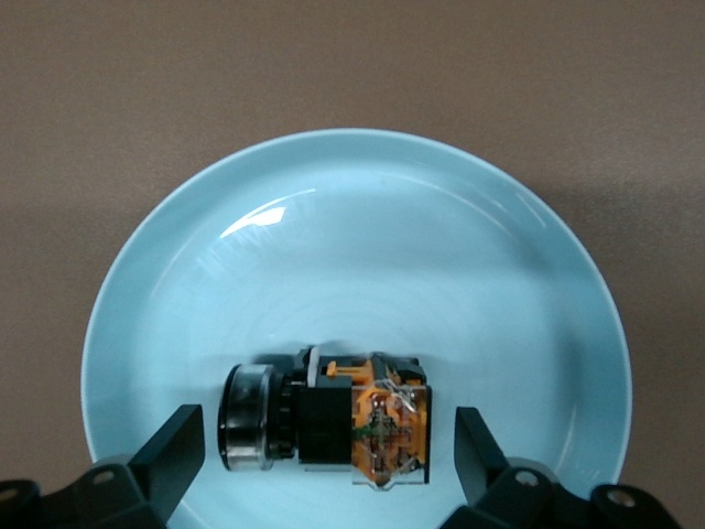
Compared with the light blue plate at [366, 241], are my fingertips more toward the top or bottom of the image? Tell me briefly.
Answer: The fingertips are nearer the bottom of the image than the light blue plate at [366, 241].
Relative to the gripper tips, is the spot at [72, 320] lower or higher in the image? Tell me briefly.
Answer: The spot at [72, 320] is higher in the image.
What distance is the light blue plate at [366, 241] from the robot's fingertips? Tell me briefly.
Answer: The light blue plate at [366, 241] is located 0.075 meters from the end effector's fingertips.
